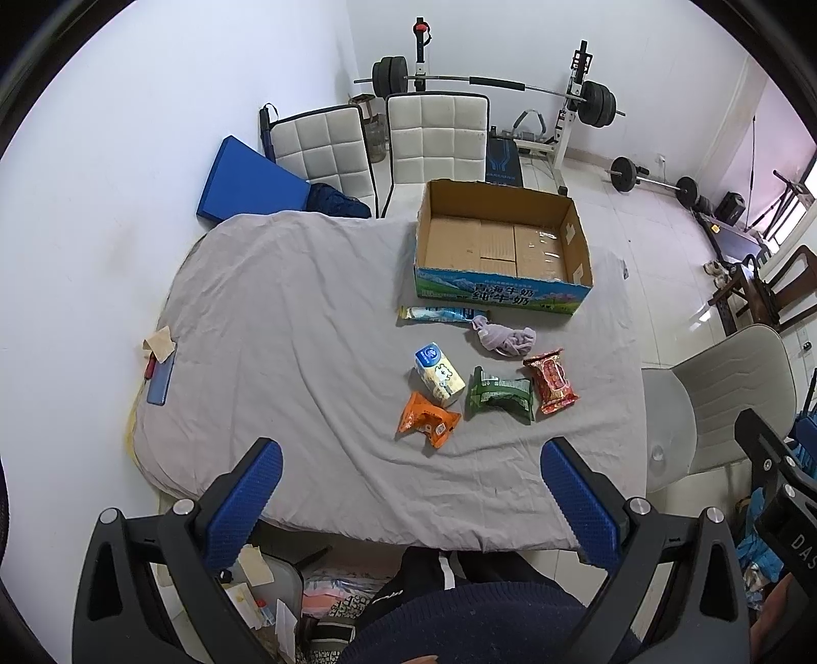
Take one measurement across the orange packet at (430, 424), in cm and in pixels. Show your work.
Actual size ≈ 8.3 cm
Edges: (403, 410), (450, 434)
Size in pixels = √((450 − 403)² + (434 − 410)²) = 53 px
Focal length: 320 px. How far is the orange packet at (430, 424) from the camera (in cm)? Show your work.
Distance = focal length × actual size ÷ size in pixels = 320 × 8.3 ÷ 53 = 50.1 cm
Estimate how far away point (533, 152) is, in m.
1.845
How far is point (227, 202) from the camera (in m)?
0.676
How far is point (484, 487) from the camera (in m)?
0.460
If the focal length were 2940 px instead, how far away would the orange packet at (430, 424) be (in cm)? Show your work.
Distance = focal length × actual size ÷ size in pixels = 2940 × 8.3 ÷ 53 = 460.4 cm
